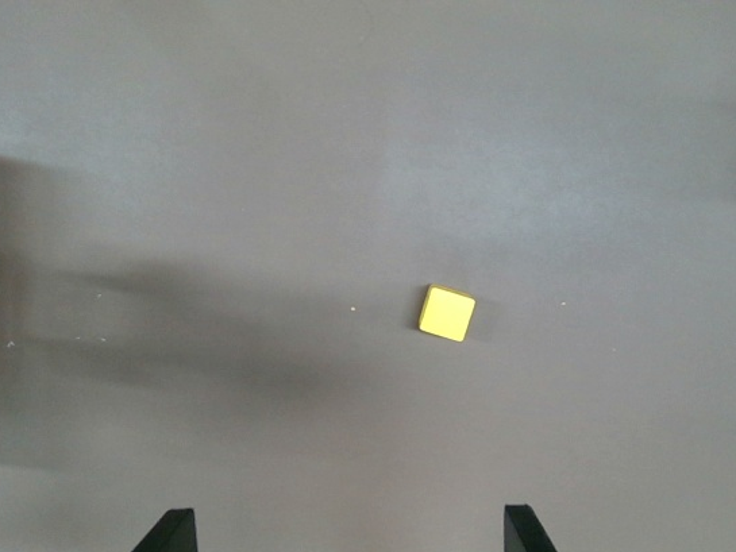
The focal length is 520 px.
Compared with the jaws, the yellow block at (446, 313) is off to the right.
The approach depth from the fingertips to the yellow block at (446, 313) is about 0.417 metres.
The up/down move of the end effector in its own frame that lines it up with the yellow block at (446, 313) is 0.025 metres up.
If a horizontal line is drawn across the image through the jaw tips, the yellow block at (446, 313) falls above it.
